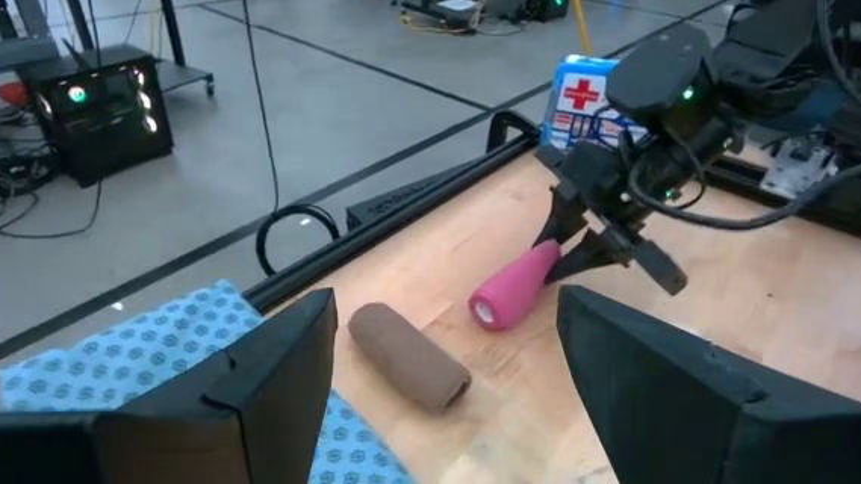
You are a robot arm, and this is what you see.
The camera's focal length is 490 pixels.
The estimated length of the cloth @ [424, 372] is 4 inches.
